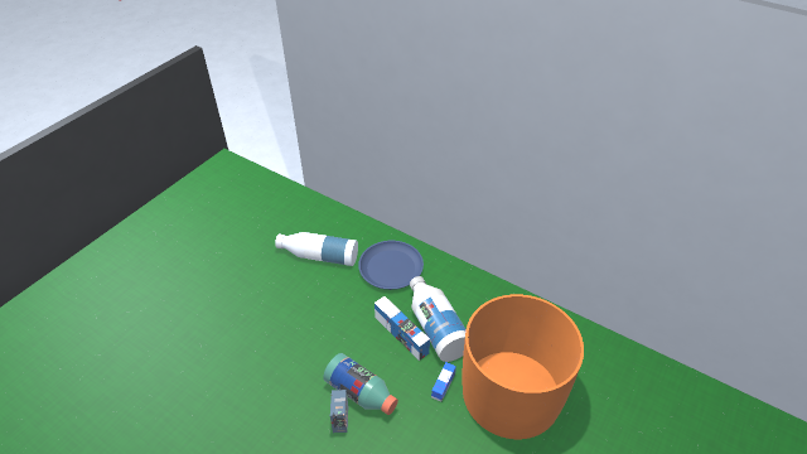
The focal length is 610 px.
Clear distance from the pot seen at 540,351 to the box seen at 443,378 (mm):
16 millimetres
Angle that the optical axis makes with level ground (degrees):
45 degrees
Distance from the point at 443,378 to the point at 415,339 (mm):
84 millimetres
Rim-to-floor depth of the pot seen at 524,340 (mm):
157 millimetres
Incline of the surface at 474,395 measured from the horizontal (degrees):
88 degrees
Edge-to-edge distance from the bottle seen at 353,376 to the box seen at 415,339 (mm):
86 millimetres
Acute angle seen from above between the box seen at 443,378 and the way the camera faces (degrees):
26 degrees
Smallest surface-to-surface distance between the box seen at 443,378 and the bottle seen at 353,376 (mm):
61 millimetres
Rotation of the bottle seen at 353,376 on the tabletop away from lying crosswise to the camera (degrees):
36 degrees
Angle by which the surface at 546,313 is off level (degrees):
90 degrees
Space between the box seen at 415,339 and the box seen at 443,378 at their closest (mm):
45 millimetres
